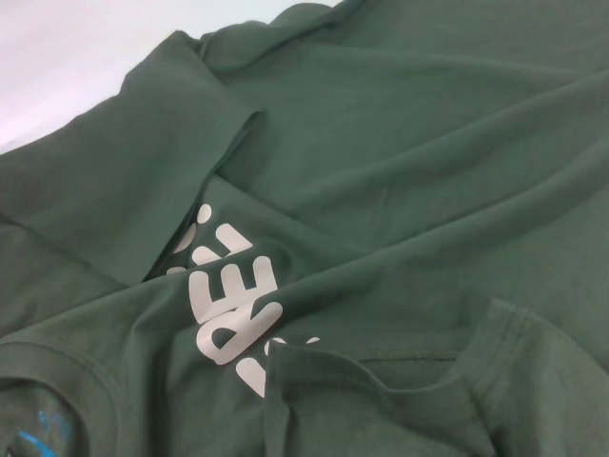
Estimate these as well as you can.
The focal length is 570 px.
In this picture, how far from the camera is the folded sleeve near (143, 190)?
0.409 m.
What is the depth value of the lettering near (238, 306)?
0.348 m.
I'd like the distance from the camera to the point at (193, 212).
0.393 m.
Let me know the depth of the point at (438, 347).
0.321 m.
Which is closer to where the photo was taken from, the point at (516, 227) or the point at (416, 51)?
The point at (516, 227).
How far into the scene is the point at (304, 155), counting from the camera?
0.414 m.
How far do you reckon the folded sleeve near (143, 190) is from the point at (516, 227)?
0.251 m.
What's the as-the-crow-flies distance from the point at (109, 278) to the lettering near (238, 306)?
0.092 m.
